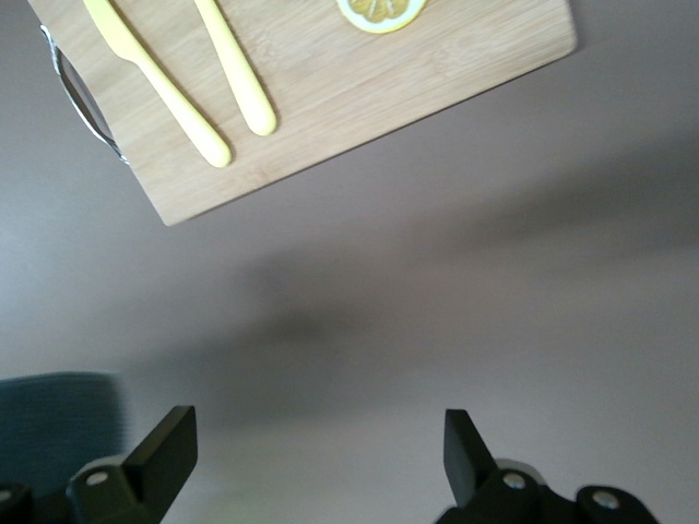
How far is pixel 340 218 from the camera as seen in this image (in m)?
0.332

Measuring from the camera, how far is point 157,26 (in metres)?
0.290

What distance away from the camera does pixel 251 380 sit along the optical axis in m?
0.445

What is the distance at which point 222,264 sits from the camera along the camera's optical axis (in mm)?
387

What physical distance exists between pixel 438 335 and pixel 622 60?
0.226m

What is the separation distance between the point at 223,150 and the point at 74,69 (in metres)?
0.137

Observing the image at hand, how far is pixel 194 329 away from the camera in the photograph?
0.435 meters

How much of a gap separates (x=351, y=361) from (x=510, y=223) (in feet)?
0.626

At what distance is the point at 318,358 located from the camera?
15.88 inches

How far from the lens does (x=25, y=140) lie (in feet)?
1.274

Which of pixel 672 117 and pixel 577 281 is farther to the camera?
pixel 577 281

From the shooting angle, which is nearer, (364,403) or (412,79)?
(412,79)

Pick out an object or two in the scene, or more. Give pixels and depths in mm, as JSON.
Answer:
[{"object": "cloth", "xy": [55, 426], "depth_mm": 245}]

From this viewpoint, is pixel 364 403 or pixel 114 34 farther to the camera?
pixel 364 403

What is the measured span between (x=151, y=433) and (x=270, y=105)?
0.767ft

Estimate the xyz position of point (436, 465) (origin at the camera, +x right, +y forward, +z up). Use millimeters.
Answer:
(84, 422, -203)

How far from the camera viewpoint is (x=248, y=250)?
0.371m

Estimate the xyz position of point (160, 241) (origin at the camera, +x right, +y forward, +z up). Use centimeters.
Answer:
(-18.1, 39.6, 2.1)
